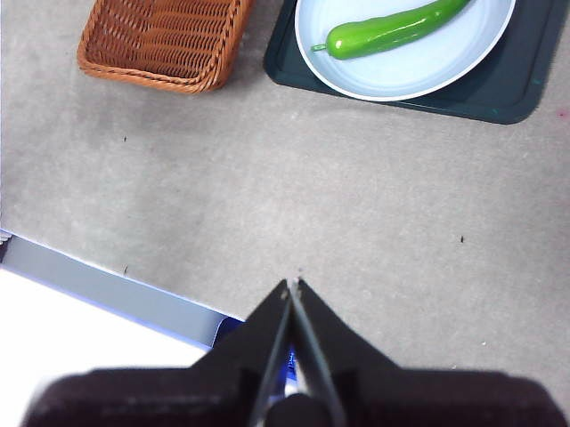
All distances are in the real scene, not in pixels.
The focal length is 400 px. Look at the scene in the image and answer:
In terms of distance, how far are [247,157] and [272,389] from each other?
354mm

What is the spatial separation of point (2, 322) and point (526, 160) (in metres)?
0.61

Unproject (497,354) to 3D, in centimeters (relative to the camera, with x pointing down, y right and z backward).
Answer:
(11.2, 16.2, -31.8)

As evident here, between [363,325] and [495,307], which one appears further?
[363,325]

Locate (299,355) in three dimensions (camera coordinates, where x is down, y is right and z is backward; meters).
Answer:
(0.039, 0.002, -0.110)

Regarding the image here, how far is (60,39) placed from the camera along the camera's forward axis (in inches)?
22.12

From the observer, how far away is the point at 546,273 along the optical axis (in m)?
0.32

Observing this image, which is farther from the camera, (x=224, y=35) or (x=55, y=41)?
(x=55, y=41)

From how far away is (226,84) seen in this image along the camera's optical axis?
454mm

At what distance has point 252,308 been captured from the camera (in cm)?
39.2

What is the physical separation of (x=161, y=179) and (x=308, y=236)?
0.19m

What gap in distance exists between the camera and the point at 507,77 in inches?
14.09

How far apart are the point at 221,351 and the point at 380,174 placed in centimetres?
31.6

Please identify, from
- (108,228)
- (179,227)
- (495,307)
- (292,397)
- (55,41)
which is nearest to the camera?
(292,397)

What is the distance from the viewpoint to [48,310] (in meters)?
0.48

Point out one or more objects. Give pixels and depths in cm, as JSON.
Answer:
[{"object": "plate", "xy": [410, 75], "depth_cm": 38.2}]

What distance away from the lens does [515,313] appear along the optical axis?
32.0cm

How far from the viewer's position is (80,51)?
0.45m
